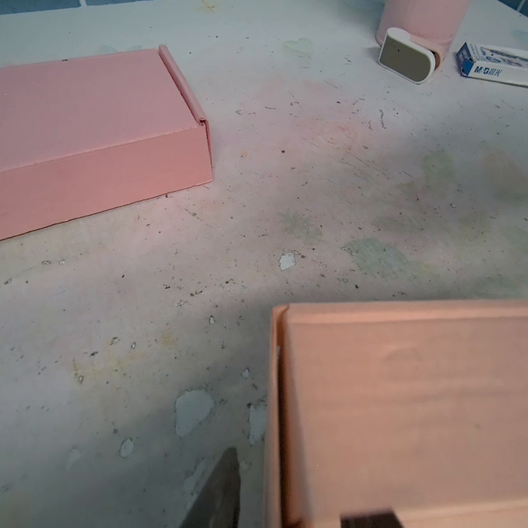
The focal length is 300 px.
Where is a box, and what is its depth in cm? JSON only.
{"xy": [46, 144], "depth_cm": 17.3}
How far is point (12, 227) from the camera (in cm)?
18.4
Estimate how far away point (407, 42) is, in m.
0.314
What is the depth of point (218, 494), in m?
0.073
